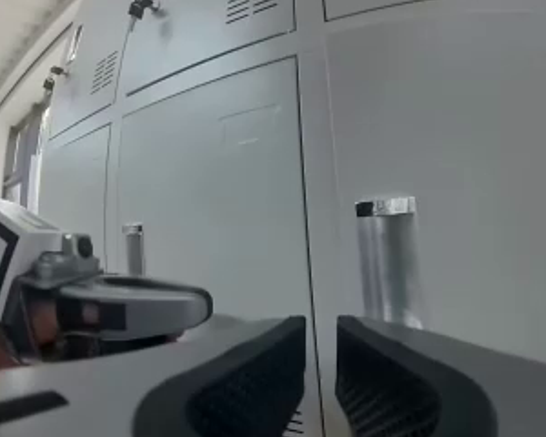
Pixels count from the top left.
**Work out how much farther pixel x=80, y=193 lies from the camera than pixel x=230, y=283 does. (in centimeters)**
roughly 14.4 cm

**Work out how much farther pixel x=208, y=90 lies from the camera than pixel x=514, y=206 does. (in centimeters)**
roughly 13.5 cm

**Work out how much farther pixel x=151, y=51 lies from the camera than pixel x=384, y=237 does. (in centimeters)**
roughly 15.2 cm

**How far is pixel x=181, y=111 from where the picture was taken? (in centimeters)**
roughly 30.1 cm

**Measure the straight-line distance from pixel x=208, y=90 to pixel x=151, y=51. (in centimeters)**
roughly 14.6 cm

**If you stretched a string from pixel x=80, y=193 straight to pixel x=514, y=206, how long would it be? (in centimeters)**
roughly 54.2 cm

